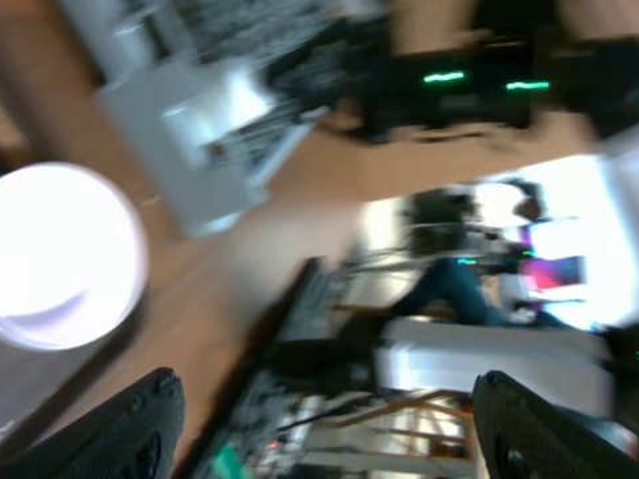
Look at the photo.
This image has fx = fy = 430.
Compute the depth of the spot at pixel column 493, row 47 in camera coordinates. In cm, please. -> Roughly 30.0 cm.
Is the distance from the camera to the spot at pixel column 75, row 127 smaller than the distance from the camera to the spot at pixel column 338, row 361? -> Yep.
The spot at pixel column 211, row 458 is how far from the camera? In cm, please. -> Roughly 41.1 cm.
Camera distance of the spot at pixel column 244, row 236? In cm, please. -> Roughly 53.7 cm.
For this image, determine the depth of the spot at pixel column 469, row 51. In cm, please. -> Roughly 30.8 cm.
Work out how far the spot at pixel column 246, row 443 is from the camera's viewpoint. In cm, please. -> Roughly 45.4 cm.
